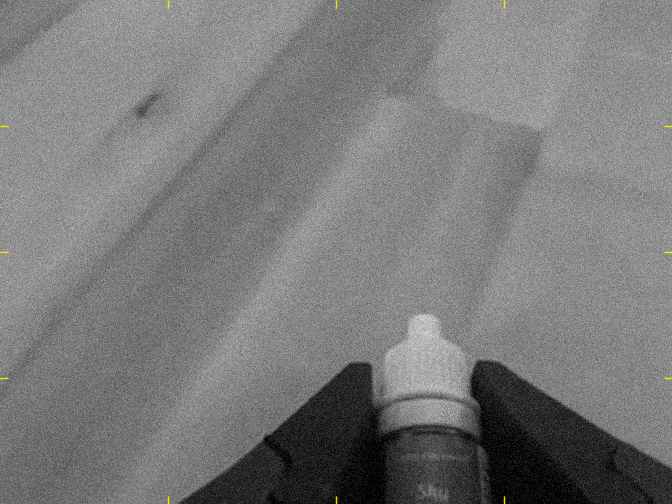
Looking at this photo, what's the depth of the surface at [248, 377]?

7.9 centimeters.

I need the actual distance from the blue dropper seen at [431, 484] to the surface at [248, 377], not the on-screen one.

2.6 centimeters.

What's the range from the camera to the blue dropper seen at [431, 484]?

7.1 centimeters.

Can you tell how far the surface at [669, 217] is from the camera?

8.7 centimeters.

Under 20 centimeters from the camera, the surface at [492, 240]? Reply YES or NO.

YES.

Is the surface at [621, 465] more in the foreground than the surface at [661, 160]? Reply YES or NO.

YES.

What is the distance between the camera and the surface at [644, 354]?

7.7 centimeters.

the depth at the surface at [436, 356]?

8.0 centimeters.

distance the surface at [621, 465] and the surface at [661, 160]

5.5 centimeters.

